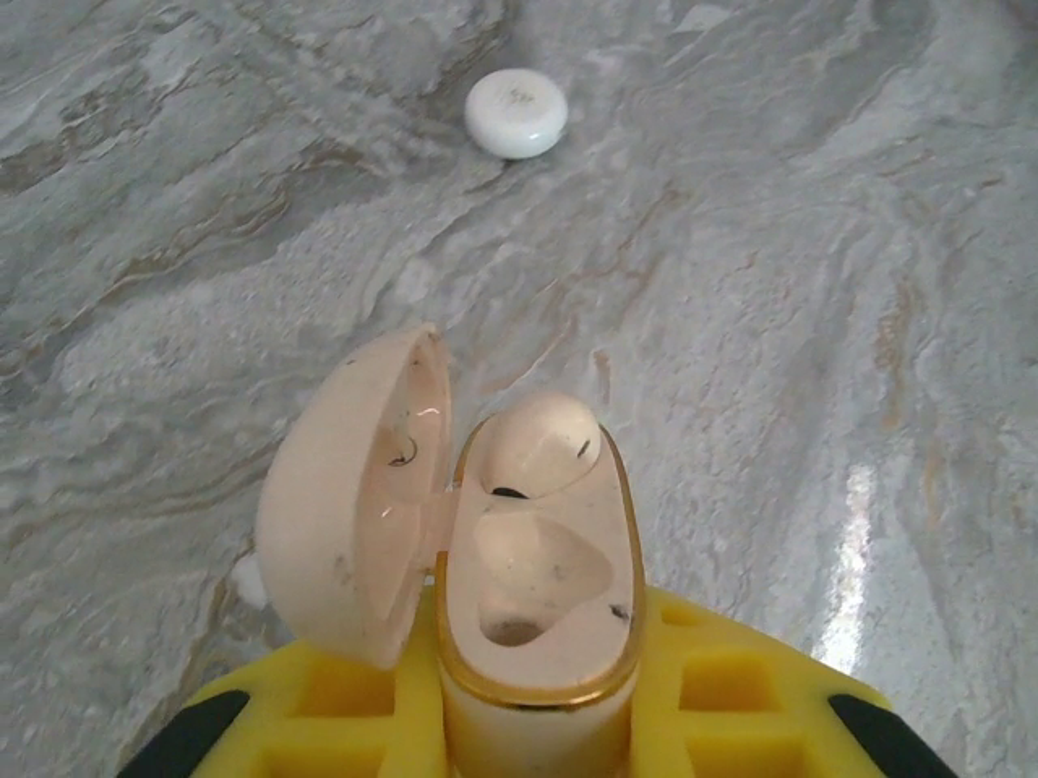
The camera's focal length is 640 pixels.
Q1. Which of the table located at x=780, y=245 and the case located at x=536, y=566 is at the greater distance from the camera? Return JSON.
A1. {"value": "table"}

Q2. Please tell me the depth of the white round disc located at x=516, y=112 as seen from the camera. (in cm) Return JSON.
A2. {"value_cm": 30}

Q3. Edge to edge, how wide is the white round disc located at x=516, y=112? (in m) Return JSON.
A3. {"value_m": 0.05}

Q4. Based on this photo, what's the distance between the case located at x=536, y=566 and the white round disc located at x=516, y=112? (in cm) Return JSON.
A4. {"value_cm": 27}

